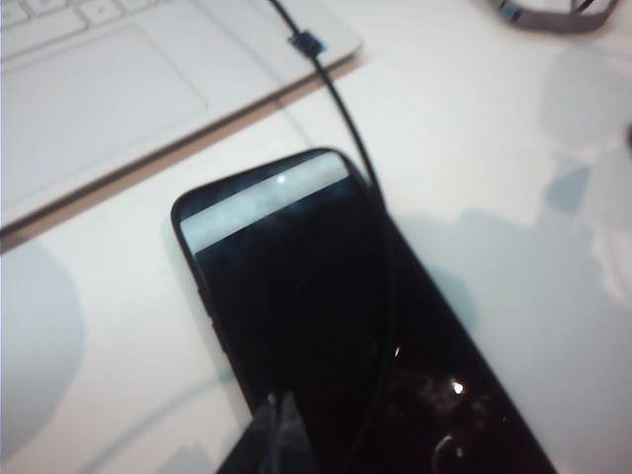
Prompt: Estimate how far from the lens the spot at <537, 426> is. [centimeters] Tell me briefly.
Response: The spot at <537, 426> sits 16.3 cm from the camera.

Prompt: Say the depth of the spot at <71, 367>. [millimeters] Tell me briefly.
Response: The distance from the camera to the spot at <71, 367> is 155 mm.

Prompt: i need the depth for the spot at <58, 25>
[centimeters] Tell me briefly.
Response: The spot at <58, 25> appears at a camera distance of 22.3 cm.

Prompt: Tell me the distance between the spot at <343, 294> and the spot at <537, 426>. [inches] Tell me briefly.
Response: The 3D distance between the spot at <343, 294> and the spot at <537, 426> comes to 3.3 in.

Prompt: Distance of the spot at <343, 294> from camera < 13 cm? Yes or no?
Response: No.

